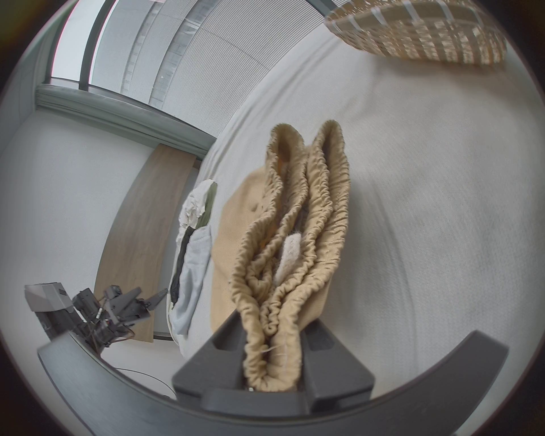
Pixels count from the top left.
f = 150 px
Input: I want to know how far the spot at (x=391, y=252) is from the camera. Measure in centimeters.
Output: I'd estimate 8.0 centimeters.
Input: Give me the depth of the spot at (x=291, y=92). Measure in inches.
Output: Depth: 10.6 inches.
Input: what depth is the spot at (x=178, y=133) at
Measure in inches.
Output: I'd estimate 39.8 inches.
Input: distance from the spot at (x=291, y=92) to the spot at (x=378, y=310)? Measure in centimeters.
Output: About 39.9 centimeters.
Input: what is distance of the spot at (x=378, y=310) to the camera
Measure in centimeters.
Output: About 7.5 centimeters.
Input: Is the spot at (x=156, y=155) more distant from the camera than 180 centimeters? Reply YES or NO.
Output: NO.
